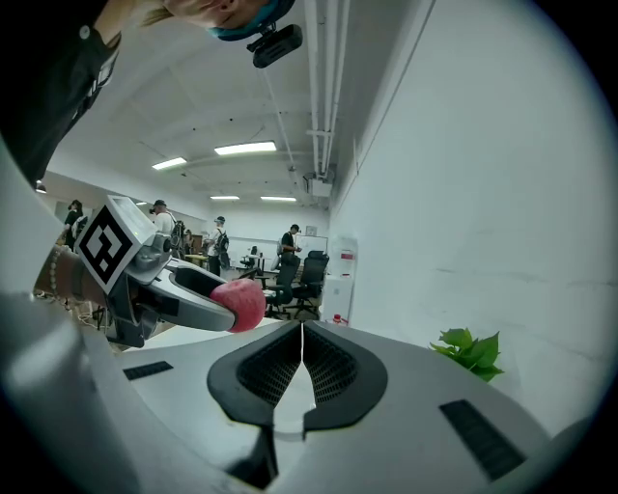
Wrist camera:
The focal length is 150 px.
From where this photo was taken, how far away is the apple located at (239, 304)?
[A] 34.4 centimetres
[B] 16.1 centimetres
[B] 16.1 centimetres

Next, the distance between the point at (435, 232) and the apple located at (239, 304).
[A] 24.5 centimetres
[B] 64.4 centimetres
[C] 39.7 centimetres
[B] 64.4 centimetres

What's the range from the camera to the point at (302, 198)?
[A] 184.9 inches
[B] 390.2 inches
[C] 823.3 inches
[A] 184.9 inches

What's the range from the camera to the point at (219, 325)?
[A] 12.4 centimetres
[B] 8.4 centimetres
[A] 12.4 centimetres

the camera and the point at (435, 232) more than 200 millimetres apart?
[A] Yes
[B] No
[A] Yes

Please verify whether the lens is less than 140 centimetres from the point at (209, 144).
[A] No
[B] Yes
[A] No

